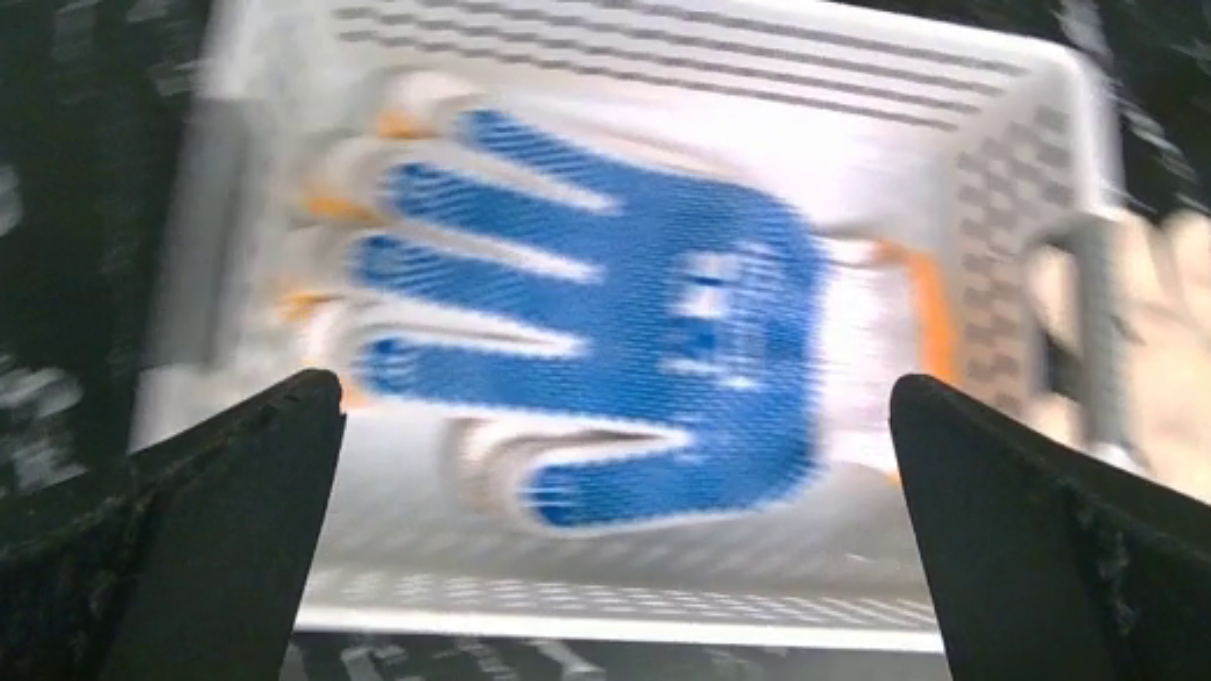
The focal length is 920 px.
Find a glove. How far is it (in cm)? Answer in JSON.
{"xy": [645, 342], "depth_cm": 32.6}
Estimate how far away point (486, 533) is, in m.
0.332
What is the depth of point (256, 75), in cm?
27.6
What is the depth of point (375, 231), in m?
0.320
